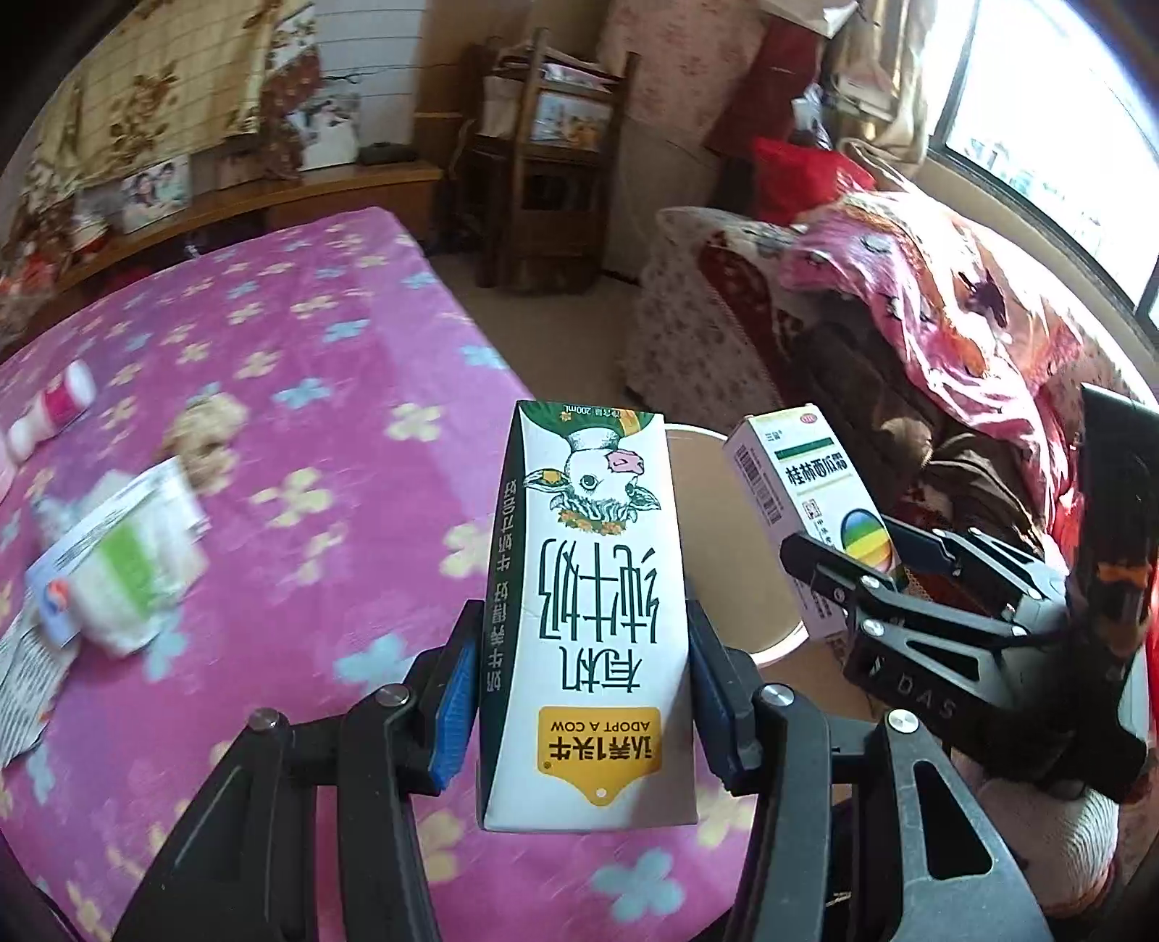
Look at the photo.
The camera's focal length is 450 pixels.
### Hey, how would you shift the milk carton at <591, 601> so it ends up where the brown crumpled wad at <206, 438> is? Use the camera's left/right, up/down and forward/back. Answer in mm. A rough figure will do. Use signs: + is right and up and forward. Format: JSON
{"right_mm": -228, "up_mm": 60, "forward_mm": 98}

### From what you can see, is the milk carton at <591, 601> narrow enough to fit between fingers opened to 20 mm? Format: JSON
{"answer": false}

